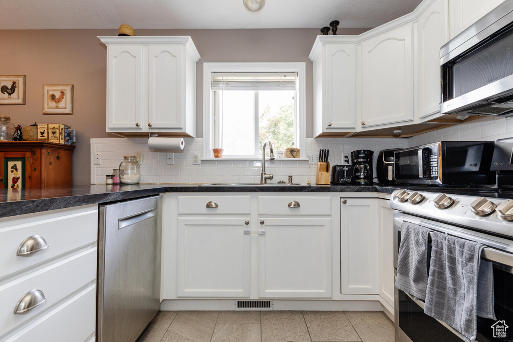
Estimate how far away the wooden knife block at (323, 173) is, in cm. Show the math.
Opposite edges: (322, 161), (322, 184)
Real size across the line of sight ≈ 20.7 cm
Size in the image = 184 − 161 = 23 px
Focal length ≈ 270 px
Depth = focal length × real size / size in the image = 270 × 20.7 / 23 = 243.0 cm
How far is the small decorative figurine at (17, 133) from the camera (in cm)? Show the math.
Opposite edges: (18, 124), (18, 141)
Real size across the line of sight ≈ 15.3 cm
Size in the image = 141 − 124 = 17 px
Depth = focal length × real size / size in the image = 270 × 15.3 / 17 = 243.0 cm
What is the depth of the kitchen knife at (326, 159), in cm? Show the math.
Opposite edges: (327, 149), (327, 172)
Real size across the line of sight ≈ 21.2 cm
Size in the image = 172 − 149 = 23 px
Depth = focal length × real size / size in the image = 270 × 21.2 / 23 = 248.9 cm
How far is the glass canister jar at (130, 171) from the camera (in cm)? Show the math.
Opposite edges: (129, 155), (129, 184)
Real size across the line of sight ≈ 25.8 cm
Size in the image = 184 − 155 = 29 px
Depth = focal length × real size / size in the image = 270 × 25.8 / 29 = 240.2 cm
